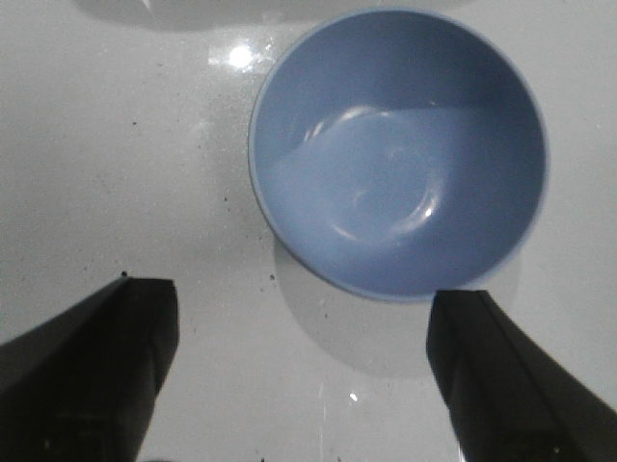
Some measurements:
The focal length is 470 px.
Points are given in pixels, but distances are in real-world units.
How far do you reckon the spot at (475, 146) is from the spot at (457, 83)? 34 millimeters.
Say whether the spot at (64, 443) sits closer to the lens than the spot at (457, 83) does. Yes.
The spot at (557, 257) — depth? 262 millimeters.
How much larger is the depth of the spot at (475, 146) than that of the spot at (495, 421)? 174 millimeters.
Are the camera and the spot at (46, 235) separated by more than 600 millimeters? No.
Tell me the distance from the viewpoint to the spot at (418, 402). 246 millimeters.
